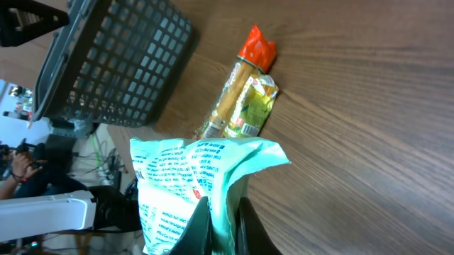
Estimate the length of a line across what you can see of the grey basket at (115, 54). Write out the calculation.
Real size: about 35.4 cm
Edge pixels: (47, 55), (178, 65)
Apparent size = sqrt((178 - 47)^2 + (65 - 55)^2) = 131 px
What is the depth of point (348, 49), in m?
0.37
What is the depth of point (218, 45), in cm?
60.0
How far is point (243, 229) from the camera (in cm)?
6.8
